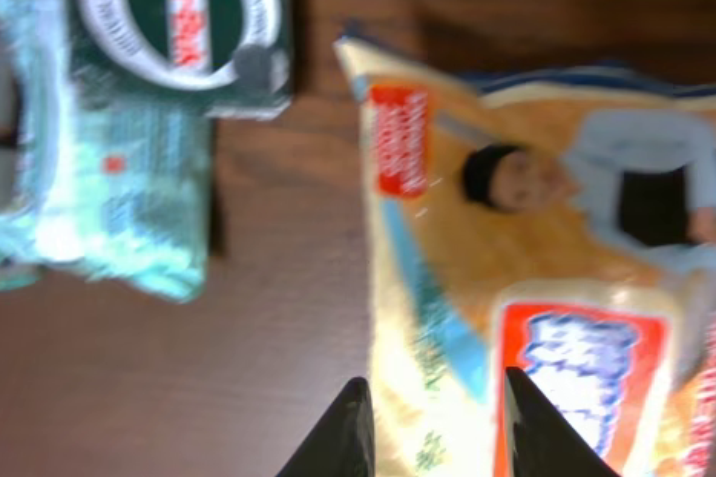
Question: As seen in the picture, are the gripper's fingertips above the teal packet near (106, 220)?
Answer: no

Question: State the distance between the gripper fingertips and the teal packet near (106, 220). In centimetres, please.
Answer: about 12.6 centimeters

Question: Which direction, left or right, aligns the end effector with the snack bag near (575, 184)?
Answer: right

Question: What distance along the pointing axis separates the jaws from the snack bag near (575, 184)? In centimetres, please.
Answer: about 6.0 centimeters

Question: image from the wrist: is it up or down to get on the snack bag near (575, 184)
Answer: up

